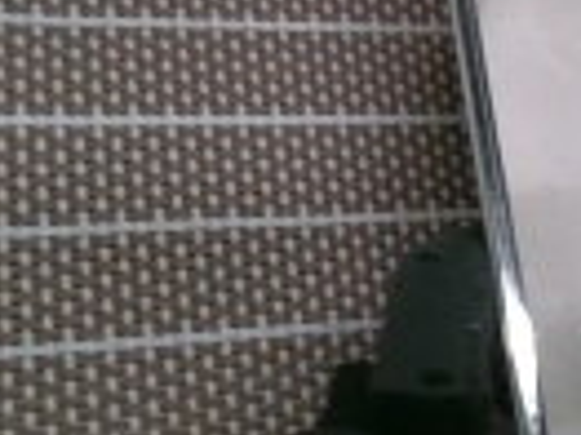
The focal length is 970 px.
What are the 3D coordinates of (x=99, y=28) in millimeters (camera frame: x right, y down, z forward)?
(-21, -22, 120)

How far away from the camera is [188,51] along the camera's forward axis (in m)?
0.121

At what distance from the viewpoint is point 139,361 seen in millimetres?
107

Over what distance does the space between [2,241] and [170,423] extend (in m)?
0.026

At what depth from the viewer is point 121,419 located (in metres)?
0.105

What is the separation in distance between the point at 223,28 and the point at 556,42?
0.142 ft

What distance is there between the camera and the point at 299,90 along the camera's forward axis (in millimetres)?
121

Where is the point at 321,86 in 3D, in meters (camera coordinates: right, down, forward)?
(0.004, -0.016, 0.121)

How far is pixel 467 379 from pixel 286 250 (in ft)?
0.156

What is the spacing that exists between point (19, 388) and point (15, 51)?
0.038 metres

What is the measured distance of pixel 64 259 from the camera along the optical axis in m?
0.110

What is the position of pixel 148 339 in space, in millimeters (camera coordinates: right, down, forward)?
(-15, 13, 108)

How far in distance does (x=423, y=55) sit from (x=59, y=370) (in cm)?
5.8

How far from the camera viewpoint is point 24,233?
0.111 meters

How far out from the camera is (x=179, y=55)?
0.395 feet

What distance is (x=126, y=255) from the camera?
4.38 inches

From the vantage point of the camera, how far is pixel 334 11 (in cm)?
12.5
